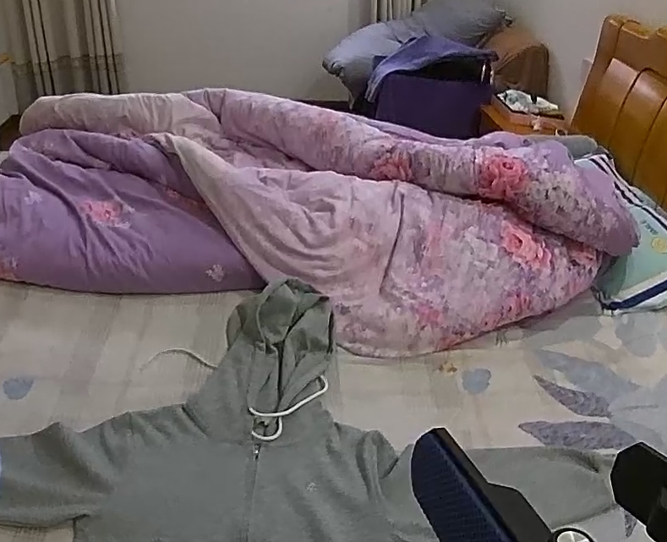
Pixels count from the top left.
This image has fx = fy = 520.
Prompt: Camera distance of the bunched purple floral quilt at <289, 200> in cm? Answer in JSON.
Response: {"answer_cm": 107.2}

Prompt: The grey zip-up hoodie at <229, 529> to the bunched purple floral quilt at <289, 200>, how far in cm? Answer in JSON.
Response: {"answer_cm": 66.4}

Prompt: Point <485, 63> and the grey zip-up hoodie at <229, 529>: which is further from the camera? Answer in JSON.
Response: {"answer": "point <485, 63>"}

